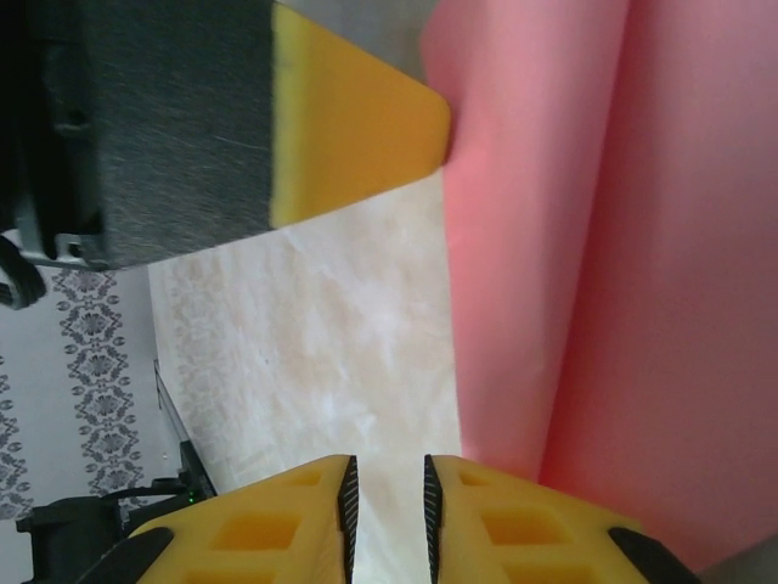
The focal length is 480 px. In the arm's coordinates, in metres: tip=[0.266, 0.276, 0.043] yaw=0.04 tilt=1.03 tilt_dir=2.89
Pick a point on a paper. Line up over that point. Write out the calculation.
Paper: at (607, 243)
Where the gripper would land: (495, 440)
Gap right in the image ~ 0.022 m
Gap up in the image ~ 0.046 m
Image right, in the arm's axes = (cos(yaw), sin(yaw)) = (cos(0.04), sin(0.04)) = (0.999, 0.040)
Image up, in the arm's axes = (-sin(yaw), cos(yaw)) = (-0.040, 0.999)
Move = gap right * image right + gap up * image up = 0.022 * (0.999, 0.040) + 0.046 * (-0.040, 0.999) = (0.020, 0.047) m
Target = tip + move = (0.266, 0.276) + (0.020, 0.047) = (0.286, 0.323) m
Length of the move = sqrt(0.020**2 + 0.047**2) = 0.051 m
Lined up before moving (within 0.02 m)? 0.051 >= 0.02, so no
